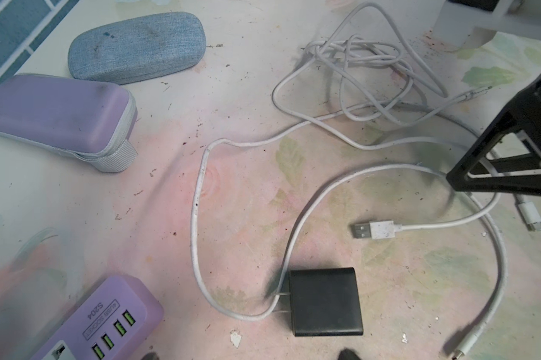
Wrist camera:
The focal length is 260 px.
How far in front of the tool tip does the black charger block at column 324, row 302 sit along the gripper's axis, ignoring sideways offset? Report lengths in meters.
roughly 0.082 m
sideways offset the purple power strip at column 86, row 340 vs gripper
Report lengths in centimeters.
12.5 cm to the left
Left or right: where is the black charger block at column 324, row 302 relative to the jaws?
right
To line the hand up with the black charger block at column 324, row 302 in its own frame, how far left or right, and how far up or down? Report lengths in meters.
0.057 m to the right, 0.060 m down
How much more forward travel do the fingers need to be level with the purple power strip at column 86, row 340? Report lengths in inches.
roughly 2.9 in
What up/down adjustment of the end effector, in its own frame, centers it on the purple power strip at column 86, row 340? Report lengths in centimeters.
8.8 cm down
